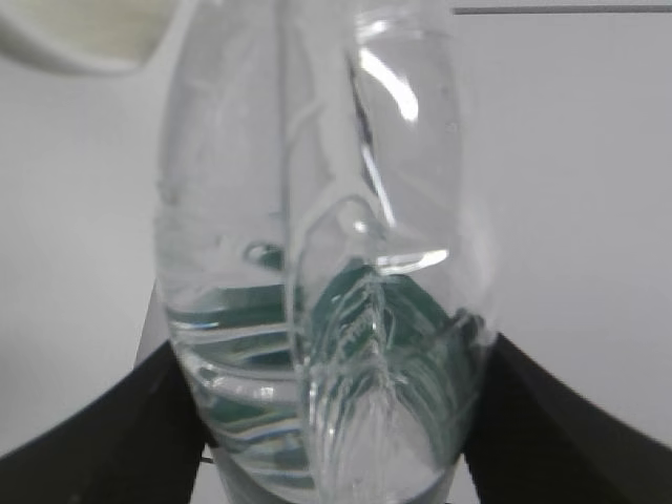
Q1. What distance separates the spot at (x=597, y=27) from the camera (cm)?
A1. 40.0 cm or so.

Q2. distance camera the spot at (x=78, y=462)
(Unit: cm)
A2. Somewhere near 6.7 cm.

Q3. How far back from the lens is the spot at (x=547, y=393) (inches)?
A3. 3.3 in or so.

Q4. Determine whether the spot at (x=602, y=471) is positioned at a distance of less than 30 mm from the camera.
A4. No

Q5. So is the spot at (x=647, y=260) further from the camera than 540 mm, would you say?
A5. No

